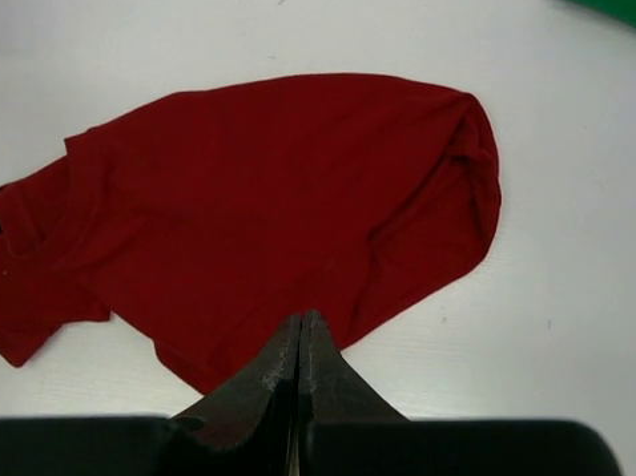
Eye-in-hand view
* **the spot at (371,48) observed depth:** 460 millimeters
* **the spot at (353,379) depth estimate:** 95 millimeters
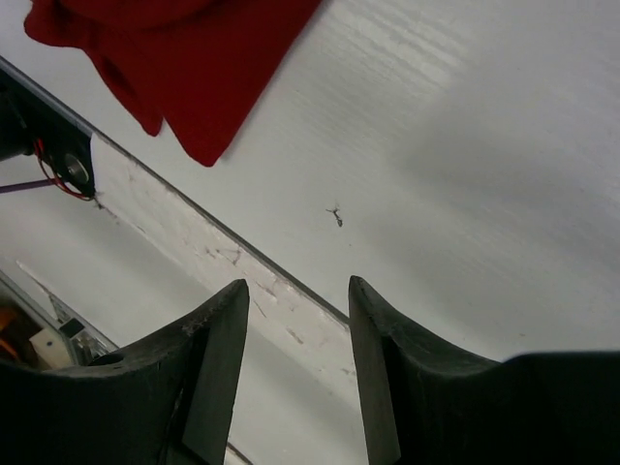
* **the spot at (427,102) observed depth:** 159 millimeters
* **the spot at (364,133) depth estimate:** 183 millimeters
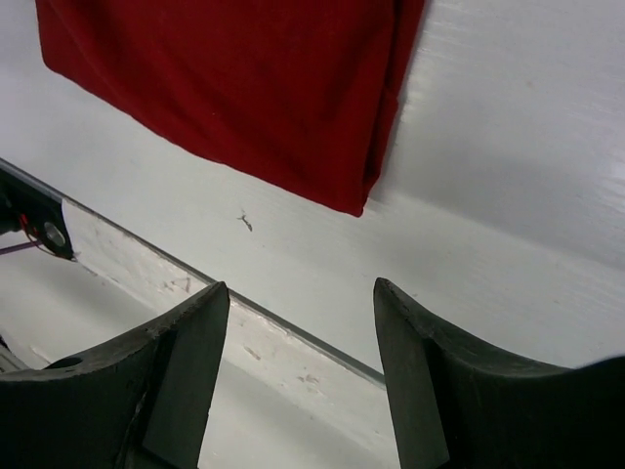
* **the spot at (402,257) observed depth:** 207 millimeters
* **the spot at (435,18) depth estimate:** 144 millimeters
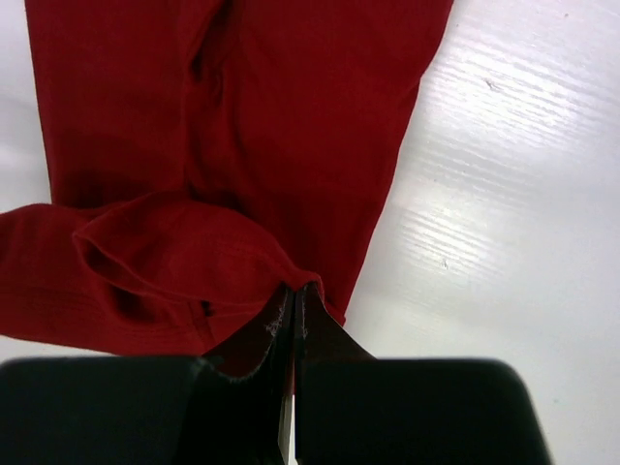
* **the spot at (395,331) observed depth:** 268 millimeters
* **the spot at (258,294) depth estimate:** 160 millimeters
